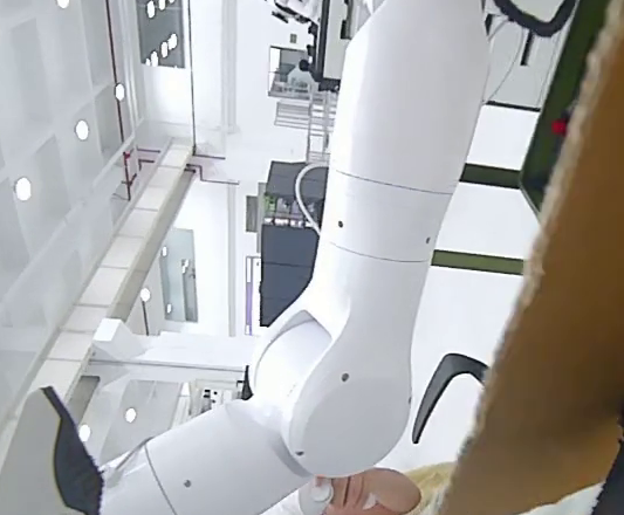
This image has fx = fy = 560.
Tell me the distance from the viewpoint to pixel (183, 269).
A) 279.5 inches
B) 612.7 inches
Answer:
A)
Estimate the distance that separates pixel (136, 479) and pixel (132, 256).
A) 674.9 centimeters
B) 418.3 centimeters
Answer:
A)
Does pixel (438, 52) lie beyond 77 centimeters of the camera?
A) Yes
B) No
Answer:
B)
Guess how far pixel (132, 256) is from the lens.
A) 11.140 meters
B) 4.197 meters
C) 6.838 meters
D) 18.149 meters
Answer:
C)
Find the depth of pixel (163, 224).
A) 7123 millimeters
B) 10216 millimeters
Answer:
A)
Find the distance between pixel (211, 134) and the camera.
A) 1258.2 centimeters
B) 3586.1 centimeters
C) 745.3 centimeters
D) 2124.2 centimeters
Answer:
C)
